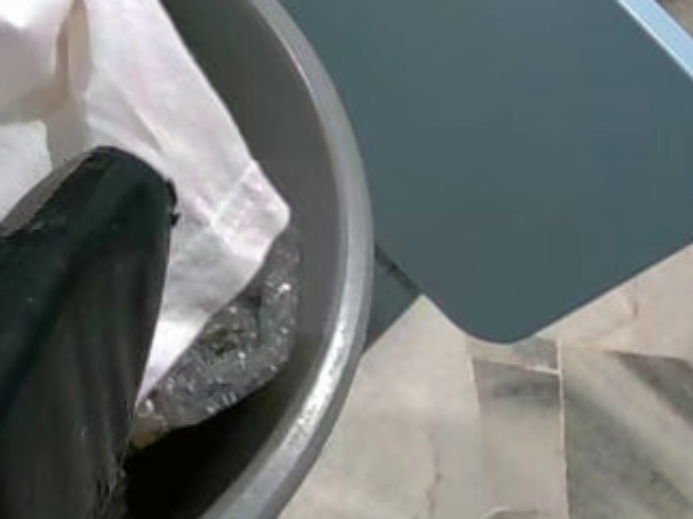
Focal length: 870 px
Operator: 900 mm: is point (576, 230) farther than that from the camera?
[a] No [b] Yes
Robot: a
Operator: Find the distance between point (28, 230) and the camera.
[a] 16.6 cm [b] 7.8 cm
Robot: b
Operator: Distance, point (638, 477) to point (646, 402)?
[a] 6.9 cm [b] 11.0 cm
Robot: b
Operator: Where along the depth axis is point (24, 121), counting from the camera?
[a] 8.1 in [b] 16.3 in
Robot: a
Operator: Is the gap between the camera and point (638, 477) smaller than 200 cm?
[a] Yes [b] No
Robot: a
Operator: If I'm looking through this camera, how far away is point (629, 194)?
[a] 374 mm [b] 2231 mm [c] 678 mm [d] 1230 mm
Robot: a
